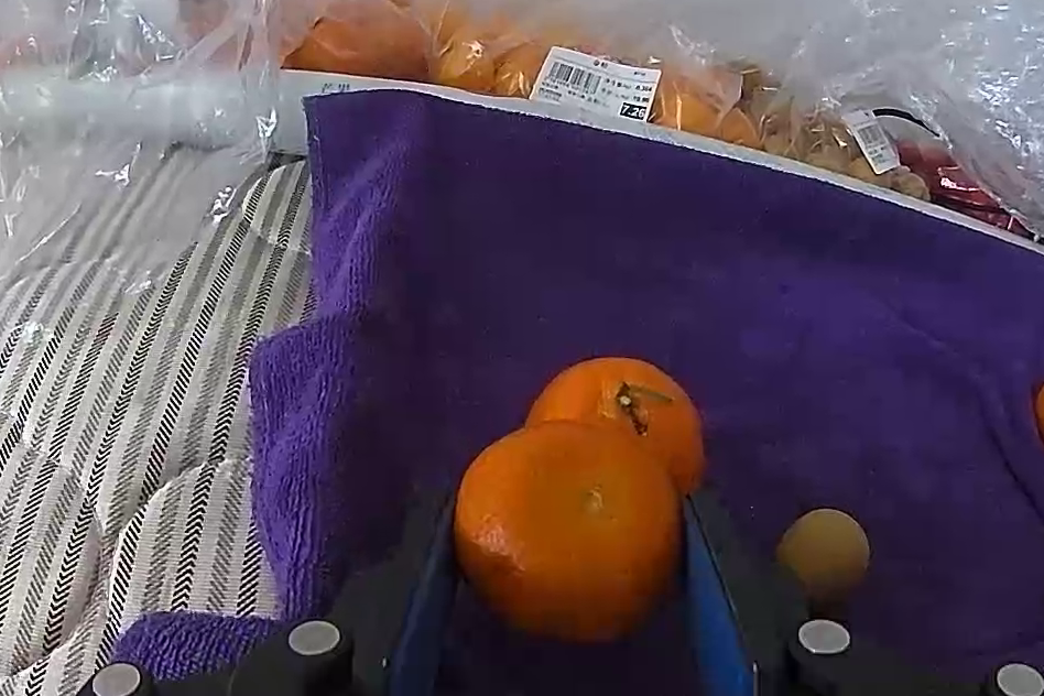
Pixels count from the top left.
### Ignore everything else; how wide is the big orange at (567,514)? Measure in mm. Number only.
37

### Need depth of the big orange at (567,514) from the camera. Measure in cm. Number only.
10.4

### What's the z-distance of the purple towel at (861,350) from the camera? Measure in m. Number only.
0.235

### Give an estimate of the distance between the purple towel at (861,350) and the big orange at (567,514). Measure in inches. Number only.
6.8

